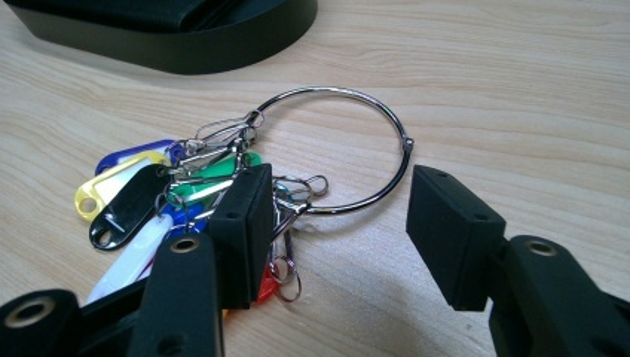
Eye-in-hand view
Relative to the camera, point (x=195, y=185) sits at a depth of 149 millimeters.
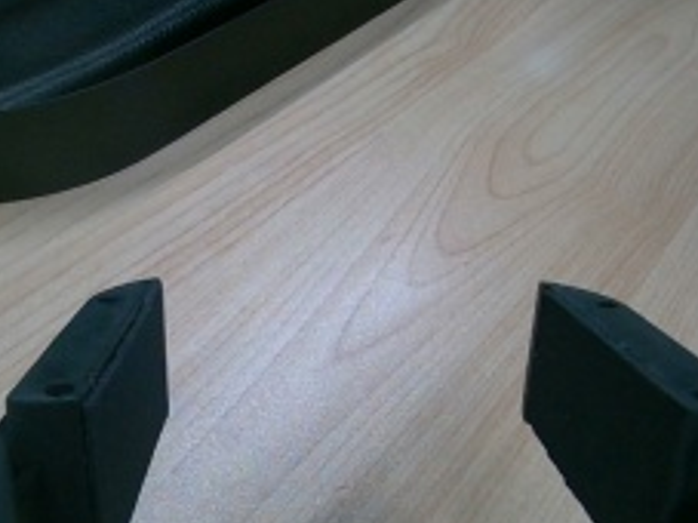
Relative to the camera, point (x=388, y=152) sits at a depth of 216 millimeters.
